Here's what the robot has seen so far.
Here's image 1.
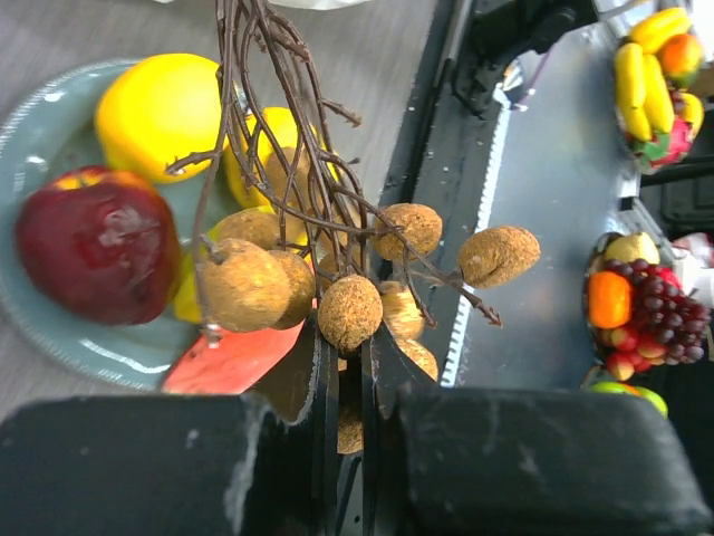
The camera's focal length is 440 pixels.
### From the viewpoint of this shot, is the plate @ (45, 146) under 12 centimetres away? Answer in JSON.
{"answer": false}

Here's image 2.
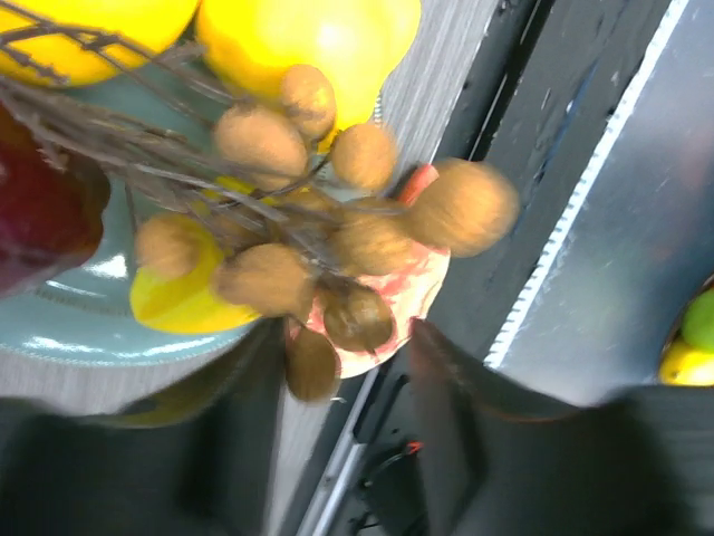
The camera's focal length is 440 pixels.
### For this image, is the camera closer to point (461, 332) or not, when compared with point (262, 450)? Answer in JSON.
{"answer": false}

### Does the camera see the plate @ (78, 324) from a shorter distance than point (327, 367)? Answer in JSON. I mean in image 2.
{"answer": false}

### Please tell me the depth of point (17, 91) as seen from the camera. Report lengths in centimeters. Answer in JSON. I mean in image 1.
{"answer_cm": 25.0}

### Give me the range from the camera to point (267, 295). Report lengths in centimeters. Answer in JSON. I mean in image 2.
{"answer_cm": 12.7}

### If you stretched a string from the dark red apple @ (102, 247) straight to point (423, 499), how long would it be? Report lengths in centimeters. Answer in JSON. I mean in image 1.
{"answer_cm": 21.9}

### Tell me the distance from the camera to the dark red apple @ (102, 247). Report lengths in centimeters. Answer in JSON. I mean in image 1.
{"answer_cm": 20.8}

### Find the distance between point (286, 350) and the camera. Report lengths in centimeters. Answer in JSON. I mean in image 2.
{"answer_cm": 13.9}

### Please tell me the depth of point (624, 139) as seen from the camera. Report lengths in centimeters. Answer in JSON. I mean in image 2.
{"answer_cm": 35.8}

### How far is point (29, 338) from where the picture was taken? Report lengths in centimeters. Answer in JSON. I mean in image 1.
{"answer_cm": 24.7}

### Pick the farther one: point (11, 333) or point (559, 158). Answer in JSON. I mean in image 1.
{"answer": "point (559, 158)"}

